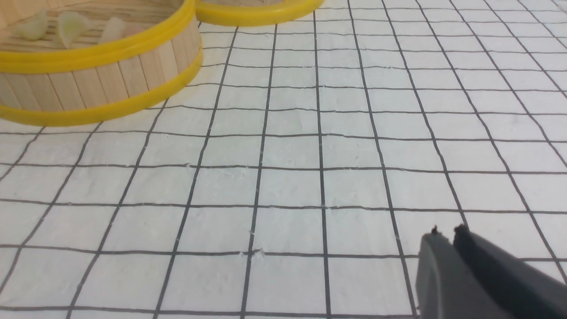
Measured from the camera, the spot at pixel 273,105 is 0.39 metres away.
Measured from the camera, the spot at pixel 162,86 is 0.39 metres away.
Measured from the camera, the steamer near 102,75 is 0.35 metres away.
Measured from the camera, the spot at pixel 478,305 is 0.08 metres away.
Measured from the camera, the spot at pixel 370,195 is 0.30 metres away.
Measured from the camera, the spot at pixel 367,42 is 0.49 metres away.
